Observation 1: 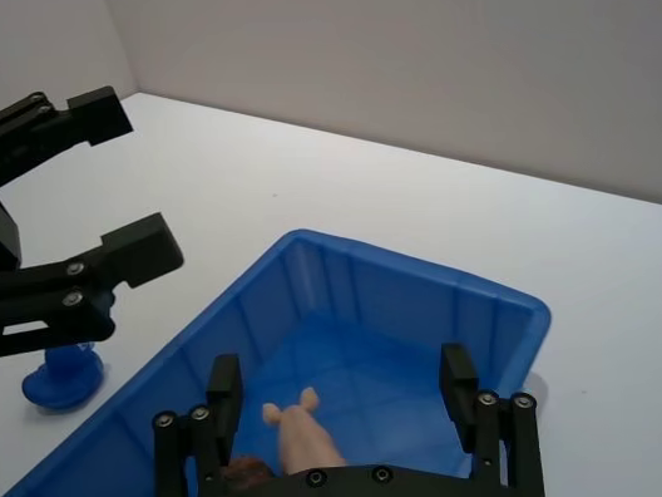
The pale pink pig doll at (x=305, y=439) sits 24.3 centimeters from the camera.
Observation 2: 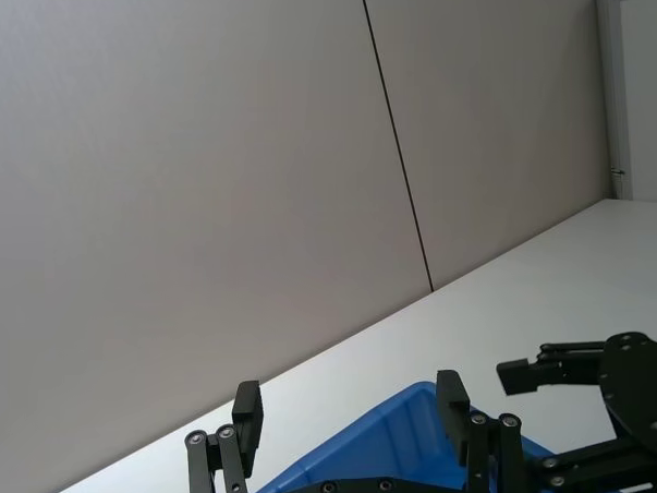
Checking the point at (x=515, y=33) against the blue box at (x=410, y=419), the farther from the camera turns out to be the point at (x=515, y=33).
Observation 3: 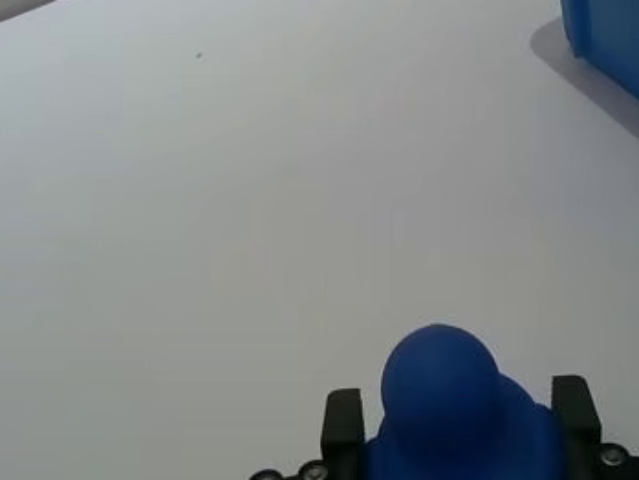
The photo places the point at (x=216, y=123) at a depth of 30.2 centimeters.
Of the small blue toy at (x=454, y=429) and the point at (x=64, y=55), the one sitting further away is the point at (x=64, y=55).
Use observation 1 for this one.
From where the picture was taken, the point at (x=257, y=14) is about 57.2 centimeters away.
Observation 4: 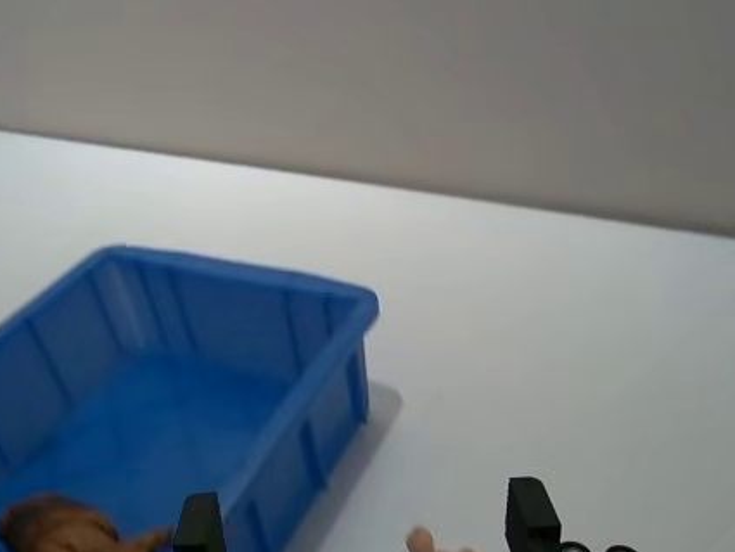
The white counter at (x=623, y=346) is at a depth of 39.1 centimeters.
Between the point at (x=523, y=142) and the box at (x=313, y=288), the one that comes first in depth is the box at (x=313, y=288).
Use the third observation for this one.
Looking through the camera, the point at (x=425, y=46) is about 29.5 centimeters away.
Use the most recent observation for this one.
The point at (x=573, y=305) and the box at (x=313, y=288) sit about 17.6 centimeters from each other.
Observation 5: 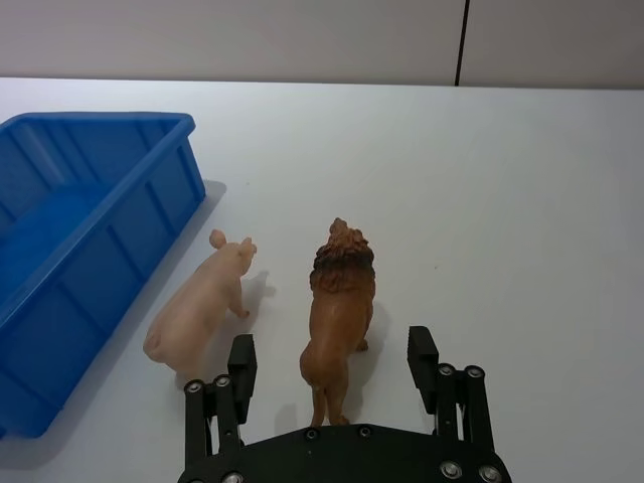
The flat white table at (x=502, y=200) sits 31.3 centimeters from the camera.
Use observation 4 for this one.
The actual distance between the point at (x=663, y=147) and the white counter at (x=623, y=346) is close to 15.3 centimeters.
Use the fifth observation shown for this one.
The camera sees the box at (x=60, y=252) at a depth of 21.1 centimeters.
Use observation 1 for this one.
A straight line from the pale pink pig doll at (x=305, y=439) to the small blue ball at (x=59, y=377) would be 19.7 centimeters long.
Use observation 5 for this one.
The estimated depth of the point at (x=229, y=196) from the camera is 35.5 centimeters.
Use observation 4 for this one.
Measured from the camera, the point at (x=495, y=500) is 31.2 centimeters away.
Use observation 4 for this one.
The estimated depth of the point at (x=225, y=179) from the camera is 61.5 centimeters.
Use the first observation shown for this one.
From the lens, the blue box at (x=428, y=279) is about 29.5 centimeters away.
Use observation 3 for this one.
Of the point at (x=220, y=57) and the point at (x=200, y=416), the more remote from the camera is the point at (x=220, y=57).
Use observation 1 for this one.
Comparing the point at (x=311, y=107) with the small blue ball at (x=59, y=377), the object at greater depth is the point at (x=311, y=107).
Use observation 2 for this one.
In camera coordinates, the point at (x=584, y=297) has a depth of 53.8 centimeters.
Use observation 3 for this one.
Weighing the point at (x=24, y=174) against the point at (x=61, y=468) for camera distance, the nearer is the point at (x=61, y=468).
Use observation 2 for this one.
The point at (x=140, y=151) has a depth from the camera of 45.3 centimeters.
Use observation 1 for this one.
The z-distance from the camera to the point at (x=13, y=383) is 37.3 centimeters.
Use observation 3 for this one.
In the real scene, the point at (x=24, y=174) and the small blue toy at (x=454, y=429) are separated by 22.9 centimeters, point to point.
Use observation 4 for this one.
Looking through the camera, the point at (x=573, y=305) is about 42.5 centimeters away.
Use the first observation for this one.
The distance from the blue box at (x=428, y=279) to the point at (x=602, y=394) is 12.7 centimeters.
